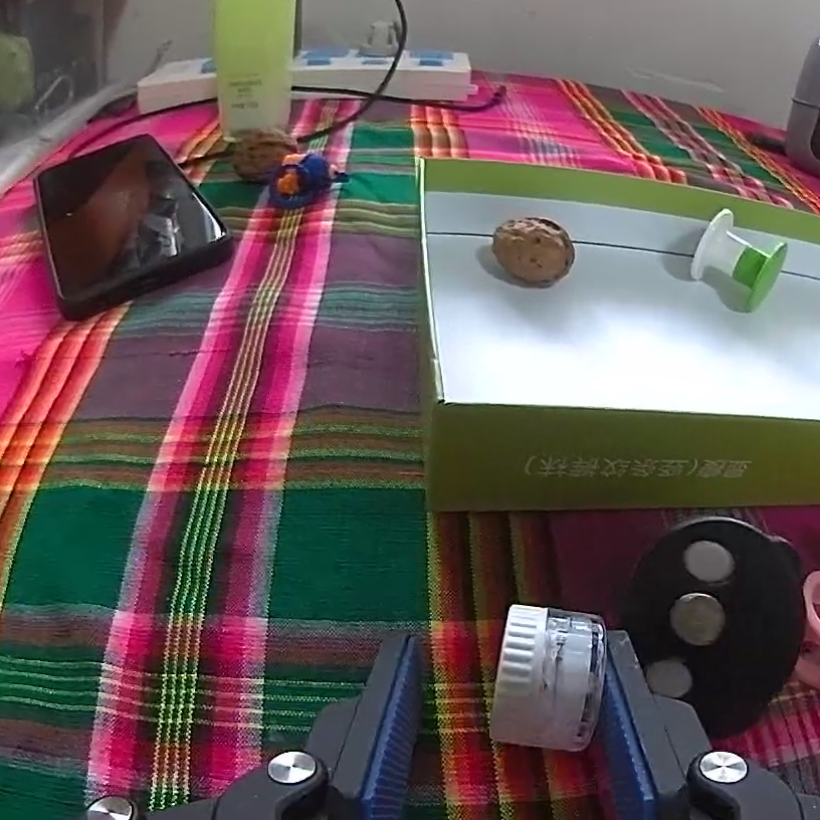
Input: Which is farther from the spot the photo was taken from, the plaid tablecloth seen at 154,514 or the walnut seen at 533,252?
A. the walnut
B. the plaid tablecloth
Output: A
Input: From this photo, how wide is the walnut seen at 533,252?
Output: 1.2 in.
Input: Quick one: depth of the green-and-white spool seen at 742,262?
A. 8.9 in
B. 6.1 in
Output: A
